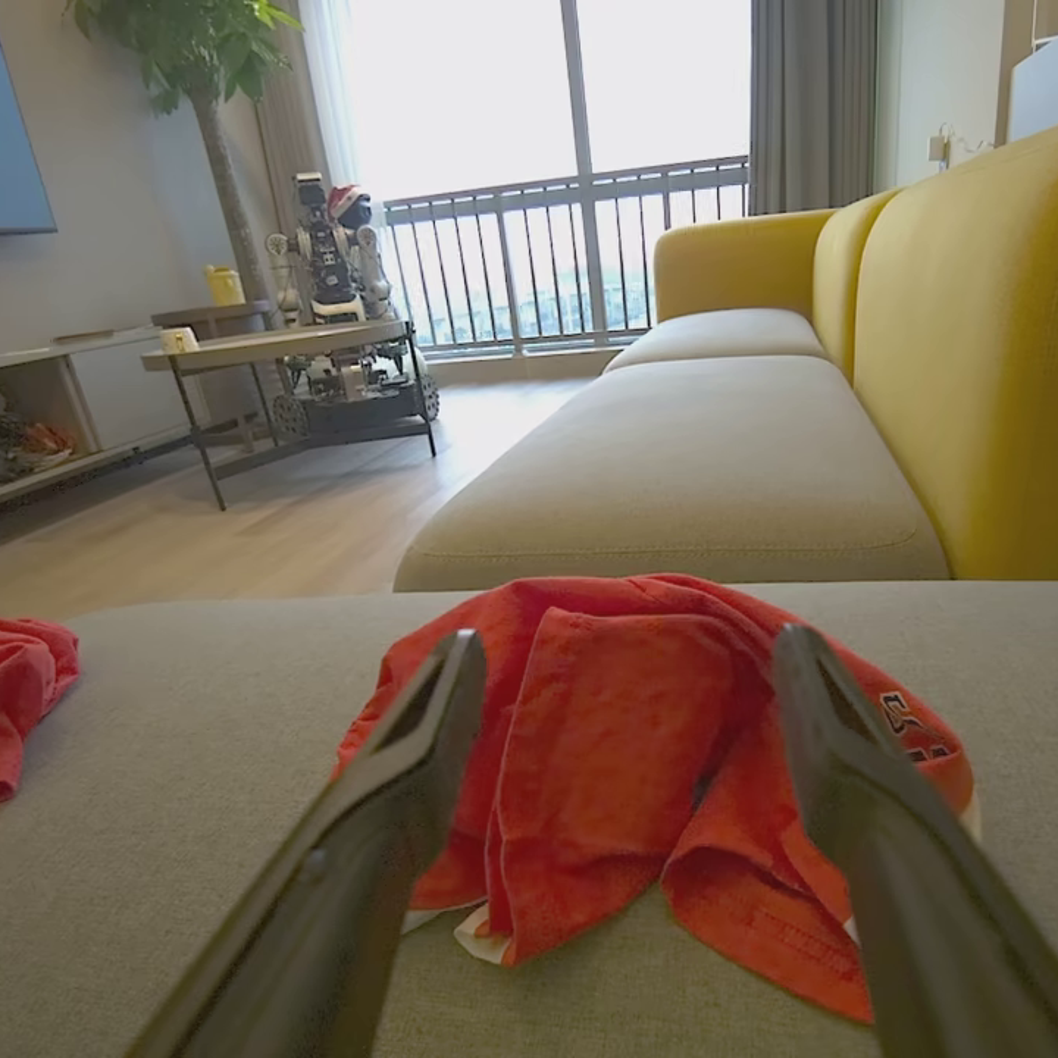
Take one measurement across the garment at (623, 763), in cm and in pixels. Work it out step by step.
Actual size ≈ 12.5 cm
Opposite edges: (599, 921), (652, 577)
Apparent size = √((652 - 599)² + (921 - 577)²) = 348 px
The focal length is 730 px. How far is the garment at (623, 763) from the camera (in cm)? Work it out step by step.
Depth = focal length · actual size / apparent size = 730 · 12.5 / 348 = 26.2 cm
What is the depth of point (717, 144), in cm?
359.8
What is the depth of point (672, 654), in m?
0.266
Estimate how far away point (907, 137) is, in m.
2.534
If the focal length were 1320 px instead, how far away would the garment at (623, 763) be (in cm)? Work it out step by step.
Depth = focal length · actual size / apparent size = 1320 · 12.5 / 348 = 47.4 cm
